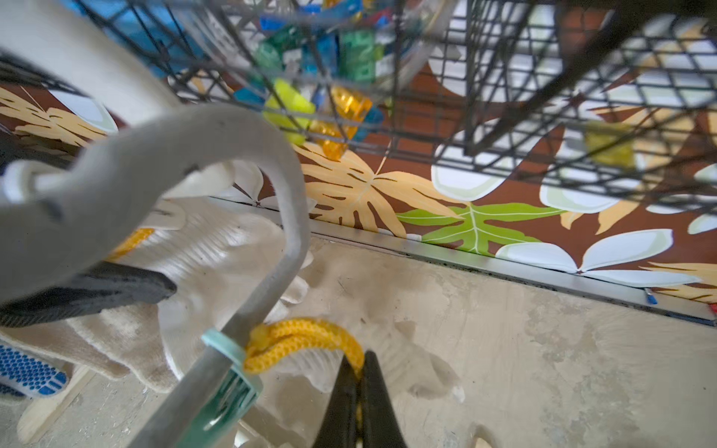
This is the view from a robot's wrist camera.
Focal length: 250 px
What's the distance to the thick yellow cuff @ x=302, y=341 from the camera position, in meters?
0.081 m
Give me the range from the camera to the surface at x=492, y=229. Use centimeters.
33.1 cm
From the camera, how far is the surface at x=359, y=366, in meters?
0.082 m
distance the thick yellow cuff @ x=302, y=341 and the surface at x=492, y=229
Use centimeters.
32.0 cm
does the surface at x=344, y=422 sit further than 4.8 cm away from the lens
Yes
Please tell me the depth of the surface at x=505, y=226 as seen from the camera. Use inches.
12.6 in
